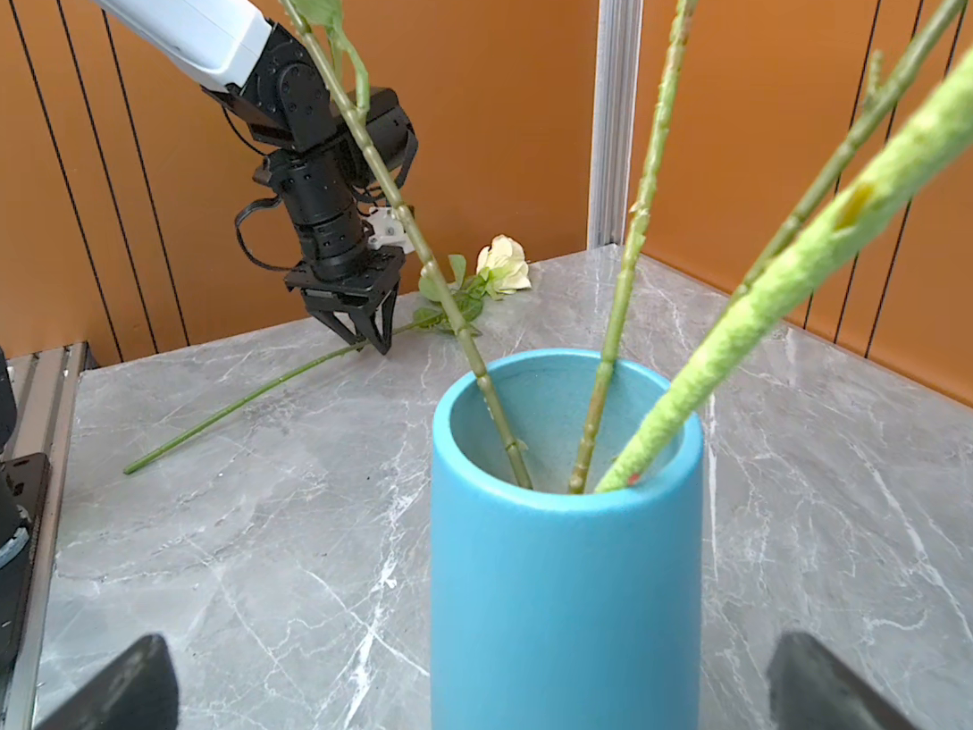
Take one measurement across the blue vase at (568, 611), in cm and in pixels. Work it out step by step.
Physical size ~ 7.1 cm
Opposite edges: (431, 611), (700, 611)
Size in the image = 700 - 431 = 269 px
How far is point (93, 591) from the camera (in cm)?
38.6
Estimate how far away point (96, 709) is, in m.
0.078
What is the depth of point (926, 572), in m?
0.378
